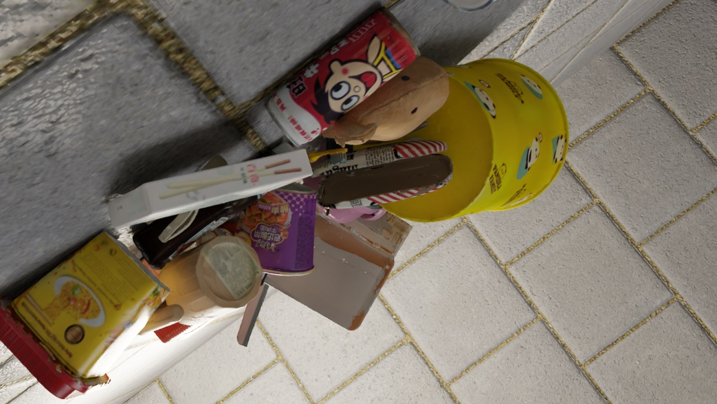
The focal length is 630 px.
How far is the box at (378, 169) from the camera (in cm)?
71.5
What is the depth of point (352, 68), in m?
0.520
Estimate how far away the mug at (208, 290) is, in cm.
68.4
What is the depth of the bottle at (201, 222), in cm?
68.1
